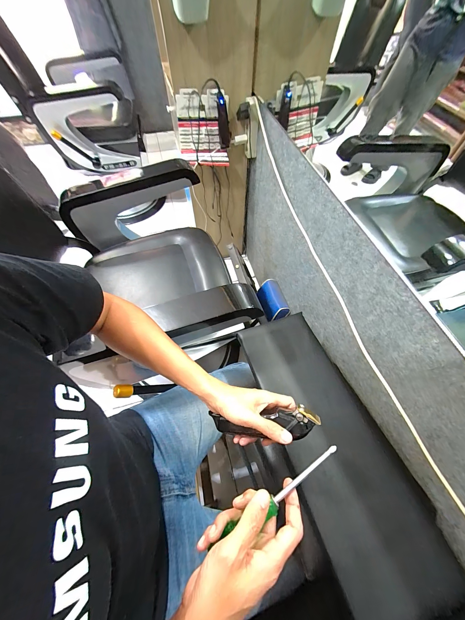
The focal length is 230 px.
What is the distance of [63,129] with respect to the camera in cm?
119.7

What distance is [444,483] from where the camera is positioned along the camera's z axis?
0.461 m

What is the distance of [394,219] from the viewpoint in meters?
0.945

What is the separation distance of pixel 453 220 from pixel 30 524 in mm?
1337

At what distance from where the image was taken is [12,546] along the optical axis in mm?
156

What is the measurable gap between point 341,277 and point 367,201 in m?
0.587

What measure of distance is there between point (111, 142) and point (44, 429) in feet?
5.292

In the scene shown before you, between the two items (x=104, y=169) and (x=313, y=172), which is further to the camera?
(x=104, y=169)

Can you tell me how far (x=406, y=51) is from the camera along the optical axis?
1348mm

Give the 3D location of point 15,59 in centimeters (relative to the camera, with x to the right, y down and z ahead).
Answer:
(-108.6, -125.8, 115.5)

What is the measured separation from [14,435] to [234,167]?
44.70 inches

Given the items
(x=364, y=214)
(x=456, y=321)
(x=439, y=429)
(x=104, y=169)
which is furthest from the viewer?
(x=104, y=169)

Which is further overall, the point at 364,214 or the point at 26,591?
the point at 364,214

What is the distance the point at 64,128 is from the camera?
3.923 ft

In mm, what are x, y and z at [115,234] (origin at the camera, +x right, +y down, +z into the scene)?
(-438, -284, 865)

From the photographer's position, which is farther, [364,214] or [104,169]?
[104,169]

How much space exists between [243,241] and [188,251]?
2.434 feet

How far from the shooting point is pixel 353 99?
4.723 feet

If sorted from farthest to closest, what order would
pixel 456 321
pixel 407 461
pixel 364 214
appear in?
pixel 364 214, pixel 456 321, pixel 407 461

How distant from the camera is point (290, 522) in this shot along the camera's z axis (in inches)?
10.60

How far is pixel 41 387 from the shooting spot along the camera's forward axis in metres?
0.226

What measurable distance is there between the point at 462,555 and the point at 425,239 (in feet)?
2.949

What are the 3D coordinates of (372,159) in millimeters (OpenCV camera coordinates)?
(1167, -1256, 1924)
